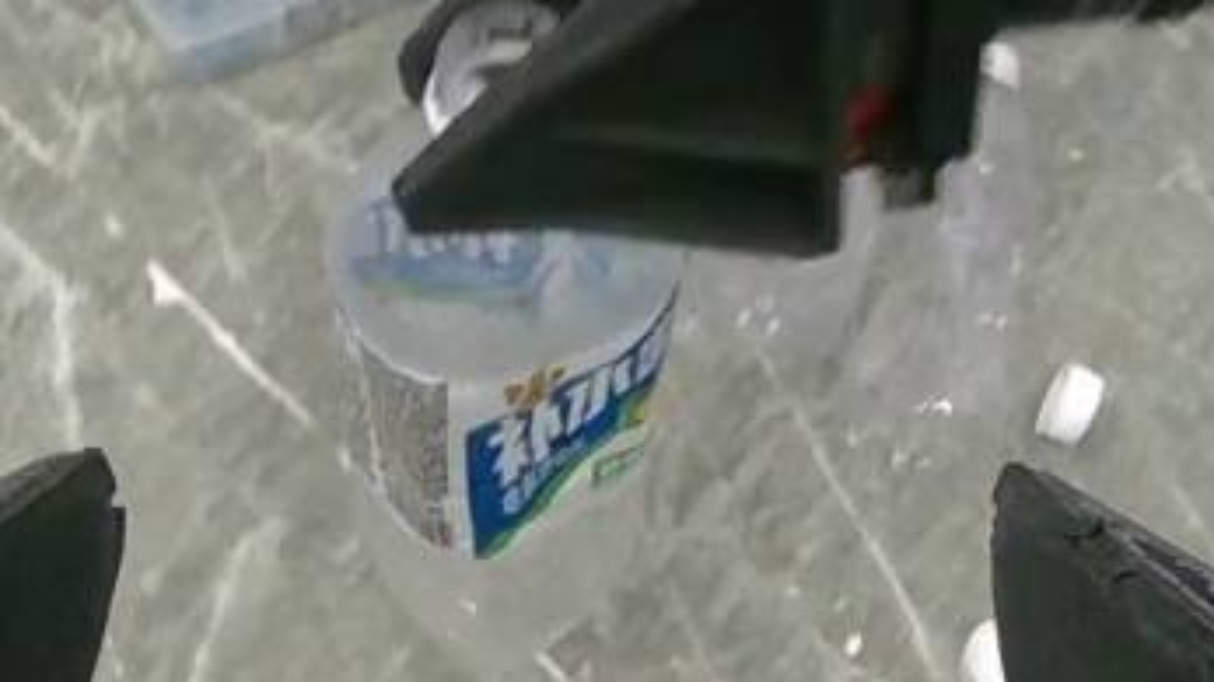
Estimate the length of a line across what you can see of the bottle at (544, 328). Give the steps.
Physical size ≈ 6.8 cm
Opposite edges: (347, 352), (673, 314)
Size in the image = √((673 − 347)² + (352 − 314)²) = 328 px
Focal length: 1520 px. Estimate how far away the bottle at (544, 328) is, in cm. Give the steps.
Distance = focal length × physical size ÷ size in the image = 1520 × 6.8 ÷ 328 = 31.5 cm
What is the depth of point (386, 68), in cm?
66.8
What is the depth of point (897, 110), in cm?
25.6
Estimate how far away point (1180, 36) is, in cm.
73.4
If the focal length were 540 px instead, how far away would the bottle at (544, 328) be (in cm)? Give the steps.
Distance = focal length × physical size ÷ size in the image = 540 × 6.8 ÷ 328 = 11.2 cm
